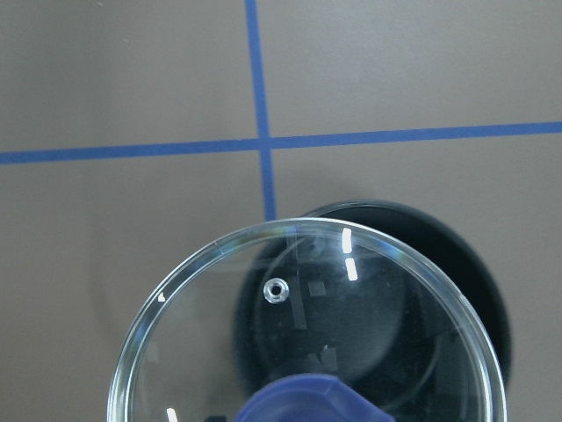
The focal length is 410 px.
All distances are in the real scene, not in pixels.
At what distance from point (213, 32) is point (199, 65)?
0.105 ft

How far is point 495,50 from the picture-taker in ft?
1.189

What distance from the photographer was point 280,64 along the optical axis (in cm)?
35.5

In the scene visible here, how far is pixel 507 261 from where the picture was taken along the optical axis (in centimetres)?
34.6

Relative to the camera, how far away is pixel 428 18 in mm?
363

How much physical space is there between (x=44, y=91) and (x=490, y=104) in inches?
15.15

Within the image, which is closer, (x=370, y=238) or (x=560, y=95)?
(x=370, y=238)

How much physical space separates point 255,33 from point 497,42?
21.6 cm

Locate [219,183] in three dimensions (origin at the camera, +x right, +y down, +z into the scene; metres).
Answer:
(-0.052, -0.025, 0.343)

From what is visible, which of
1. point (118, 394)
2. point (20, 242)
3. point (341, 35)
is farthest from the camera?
point (341, 35)

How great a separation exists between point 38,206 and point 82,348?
0.122 m

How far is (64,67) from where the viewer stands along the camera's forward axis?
347 millimetres

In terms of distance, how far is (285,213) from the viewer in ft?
1.124

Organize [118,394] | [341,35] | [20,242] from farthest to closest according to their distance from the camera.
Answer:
[341,35]
[20,242]
[118,394]

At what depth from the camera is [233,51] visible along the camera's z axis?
35.4 centimetres

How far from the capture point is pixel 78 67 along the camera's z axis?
1.140ft

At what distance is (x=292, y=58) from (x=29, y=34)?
0.746 ft

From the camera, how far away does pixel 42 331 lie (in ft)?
1.068

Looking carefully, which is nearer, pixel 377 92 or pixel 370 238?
pixel 370 238

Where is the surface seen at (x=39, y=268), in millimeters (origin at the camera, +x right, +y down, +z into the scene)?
(-196, 45, 330)

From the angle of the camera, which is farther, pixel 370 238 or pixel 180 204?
pixel 180 204

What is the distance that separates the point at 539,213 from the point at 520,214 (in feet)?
0.057

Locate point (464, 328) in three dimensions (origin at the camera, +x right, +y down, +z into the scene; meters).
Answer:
(0.098, 0.062, 0.219)
